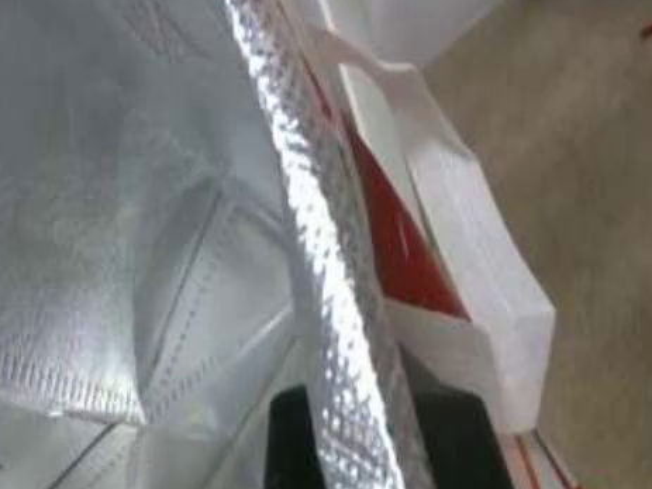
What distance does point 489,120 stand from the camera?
1247 millimetres

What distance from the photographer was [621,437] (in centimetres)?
72.0

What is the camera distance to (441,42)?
1.487 meters

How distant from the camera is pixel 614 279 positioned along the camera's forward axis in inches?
34.36

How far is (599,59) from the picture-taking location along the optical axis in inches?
46.72

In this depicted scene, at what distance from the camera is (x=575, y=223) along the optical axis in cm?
97.1

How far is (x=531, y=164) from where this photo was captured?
3.618ft

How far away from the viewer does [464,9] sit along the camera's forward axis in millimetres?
1484
